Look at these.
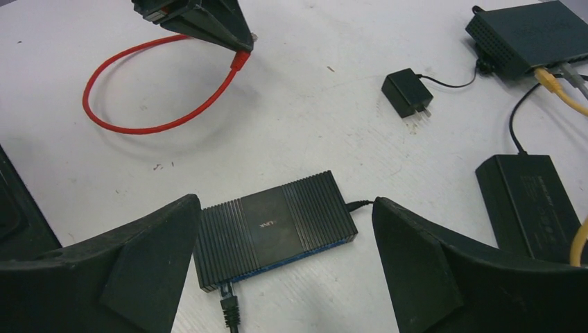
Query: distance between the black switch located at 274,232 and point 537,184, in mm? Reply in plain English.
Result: My estimate is 249 millimetres.
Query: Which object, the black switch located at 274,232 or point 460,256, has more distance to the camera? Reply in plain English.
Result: The black switch located at 274,232 is the farther one.
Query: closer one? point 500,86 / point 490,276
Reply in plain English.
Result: Going with point 490,276.
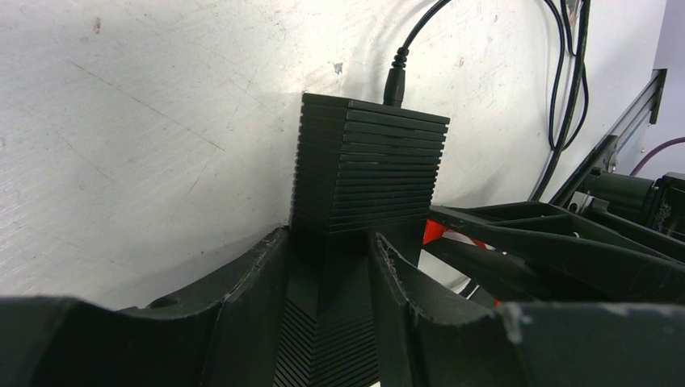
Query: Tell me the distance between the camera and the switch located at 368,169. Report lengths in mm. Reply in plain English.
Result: The camera is 138 millimetres from the switch located at 368,169.
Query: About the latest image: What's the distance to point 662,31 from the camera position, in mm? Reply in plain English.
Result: Roughly 502 millimetres.
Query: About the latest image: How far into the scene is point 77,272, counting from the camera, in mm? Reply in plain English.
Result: The camera is 105 millimetres from point 77,272.
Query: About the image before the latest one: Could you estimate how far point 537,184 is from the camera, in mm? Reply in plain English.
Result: Approximately 277 millimetres.
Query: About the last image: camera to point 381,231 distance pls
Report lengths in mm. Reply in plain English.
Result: Roughly 155 millimetres from the viewpoint.
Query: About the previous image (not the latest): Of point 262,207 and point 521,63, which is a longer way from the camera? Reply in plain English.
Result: It would be point 521,63.
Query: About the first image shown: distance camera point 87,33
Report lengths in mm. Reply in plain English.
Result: The camera is 400 millimetres from point 87,33.
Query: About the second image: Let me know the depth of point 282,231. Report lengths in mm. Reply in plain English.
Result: I'd estimate 138 millimetres.
